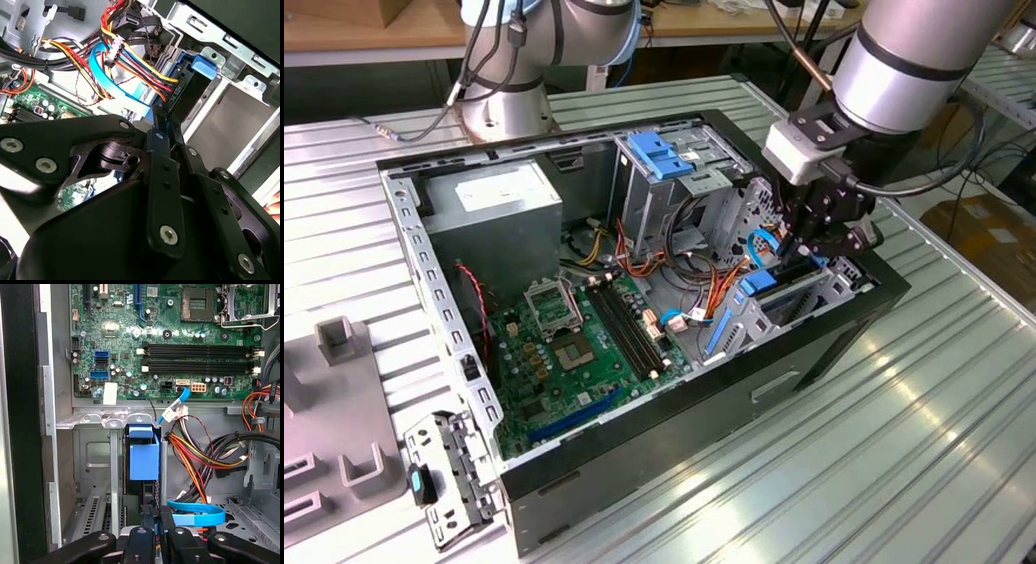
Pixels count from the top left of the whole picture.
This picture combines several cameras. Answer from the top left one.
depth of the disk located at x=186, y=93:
16 cm
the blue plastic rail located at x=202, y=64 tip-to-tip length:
2 cm
